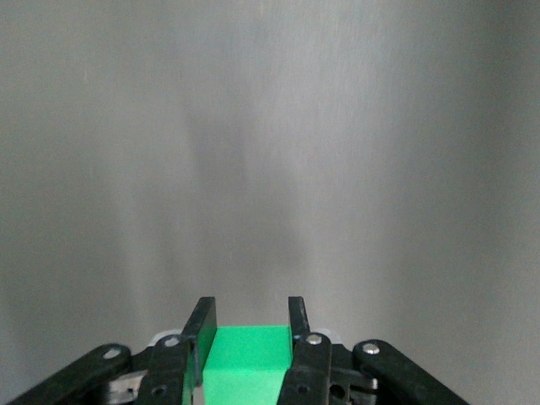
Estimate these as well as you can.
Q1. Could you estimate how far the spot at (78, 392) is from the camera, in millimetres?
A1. That's 92 mm.

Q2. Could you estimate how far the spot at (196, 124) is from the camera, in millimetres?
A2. That's 258 mm.

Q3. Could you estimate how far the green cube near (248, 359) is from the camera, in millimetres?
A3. That's 128 mm.

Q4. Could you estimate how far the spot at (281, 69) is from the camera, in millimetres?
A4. That's 248 mm.

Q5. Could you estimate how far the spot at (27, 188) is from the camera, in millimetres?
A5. That's 271 mm.

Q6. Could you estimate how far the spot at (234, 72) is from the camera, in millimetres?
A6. That's 249 mm.

